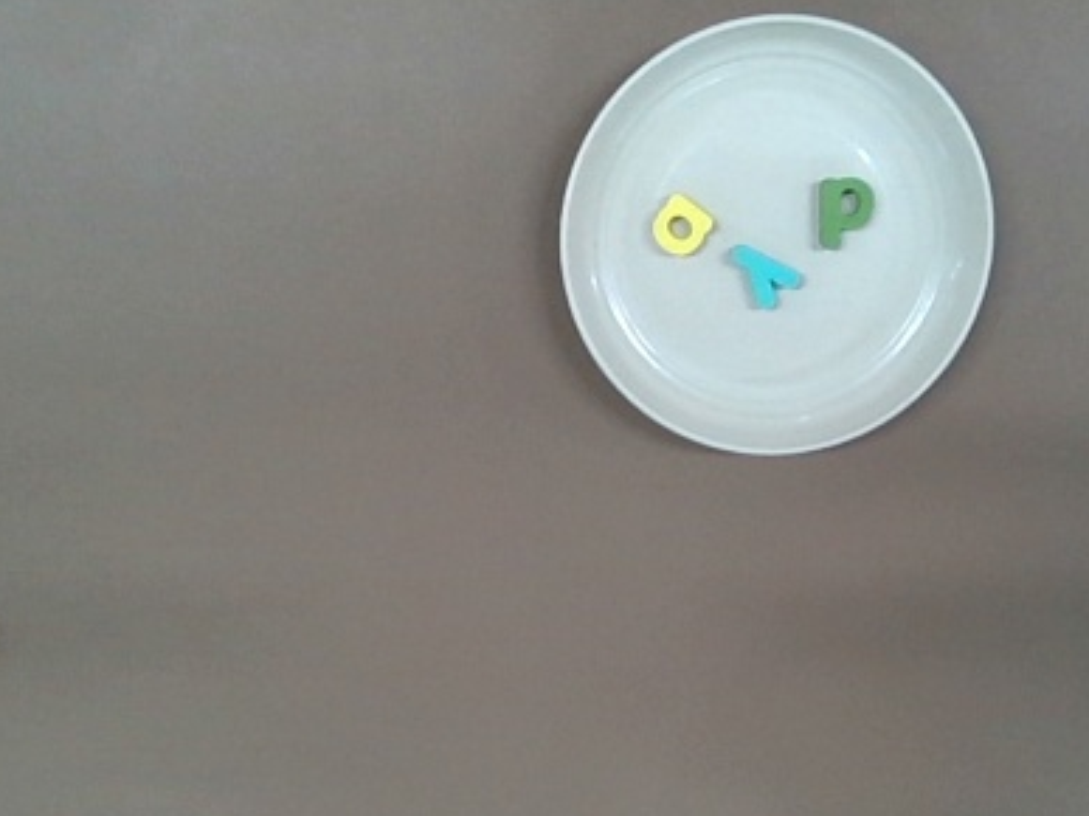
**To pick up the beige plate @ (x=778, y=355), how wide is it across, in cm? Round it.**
~20 cm

